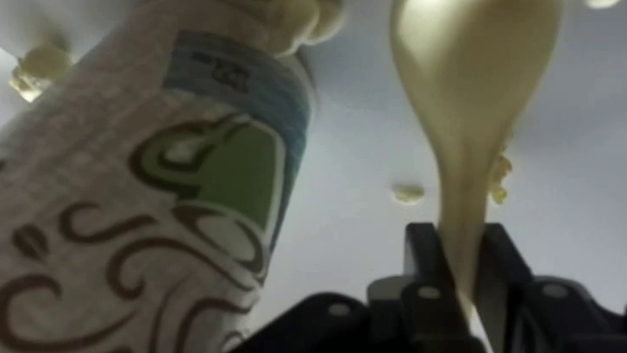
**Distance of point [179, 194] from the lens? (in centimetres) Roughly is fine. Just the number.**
12

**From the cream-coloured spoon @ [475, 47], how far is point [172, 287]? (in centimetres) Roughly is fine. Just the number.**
8

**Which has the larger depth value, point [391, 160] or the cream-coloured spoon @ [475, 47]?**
point [391, 160]

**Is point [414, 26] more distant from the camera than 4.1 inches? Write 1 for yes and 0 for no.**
1

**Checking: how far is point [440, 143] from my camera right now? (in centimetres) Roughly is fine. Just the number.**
15

